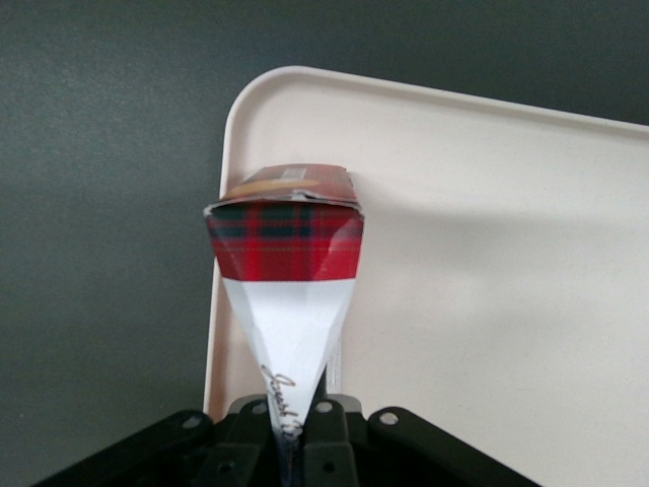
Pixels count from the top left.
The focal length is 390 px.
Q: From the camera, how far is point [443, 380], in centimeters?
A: The camera sees point [443, 380] at a depth of 23.2 centimeters.
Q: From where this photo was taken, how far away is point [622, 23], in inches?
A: In camera coordinates, point [622, 23] has a depth of 8.0 inches.
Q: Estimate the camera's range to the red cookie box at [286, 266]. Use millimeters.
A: From the lens, the red cookie box at [286, 266] is about 103 millimeters away.
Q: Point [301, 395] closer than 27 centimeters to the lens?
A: Yes.
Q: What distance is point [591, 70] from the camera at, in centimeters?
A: The camera is separated from point [591, 70] by 20.7 centimeters.
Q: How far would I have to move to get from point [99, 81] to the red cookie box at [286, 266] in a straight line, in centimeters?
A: Point [99, 81] and the red cookie box at [286, 266] are 15.2 centimeters apart.
